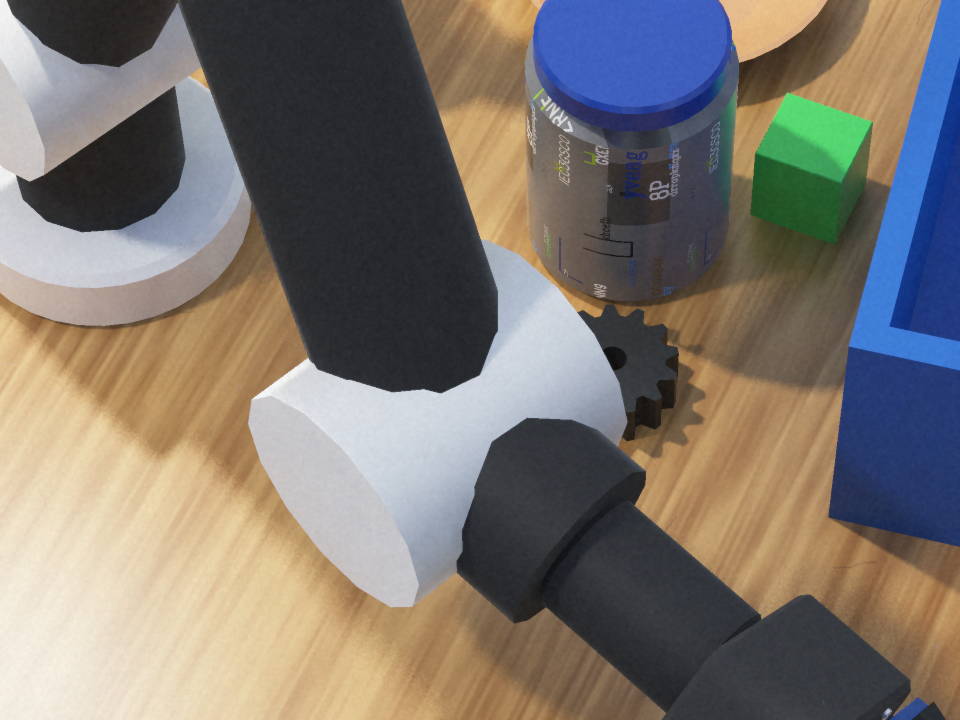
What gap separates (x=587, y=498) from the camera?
1186mm

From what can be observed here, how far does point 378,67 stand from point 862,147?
0.34m

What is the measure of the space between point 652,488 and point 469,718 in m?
0.13

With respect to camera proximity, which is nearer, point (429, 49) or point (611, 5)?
point (611, 5)

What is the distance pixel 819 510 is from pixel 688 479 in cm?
5.4

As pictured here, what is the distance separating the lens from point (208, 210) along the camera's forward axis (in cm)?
141.4

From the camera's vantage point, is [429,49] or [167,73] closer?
[167,73]

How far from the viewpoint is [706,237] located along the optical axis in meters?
1.41

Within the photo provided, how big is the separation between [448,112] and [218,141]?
11.1 cm

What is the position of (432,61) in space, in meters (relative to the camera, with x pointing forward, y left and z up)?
(1.502, 0.021, 0.132)

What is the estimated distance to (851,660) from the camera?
3.918 feet

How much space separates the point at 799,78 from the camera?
1492 millimetres

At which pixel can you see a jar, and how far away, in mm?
(630, 142), 1334 mm

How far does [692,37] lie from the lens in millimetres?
1341

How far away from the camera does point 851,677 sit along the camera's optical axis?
3.884ft

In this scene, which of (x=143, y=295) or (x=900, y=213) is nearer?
(x=900, y=213)

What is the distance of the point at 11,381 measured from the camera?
4.623 feet

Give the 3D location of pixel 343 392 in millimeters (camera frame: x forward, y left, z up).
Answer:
(1187, 48, -11)
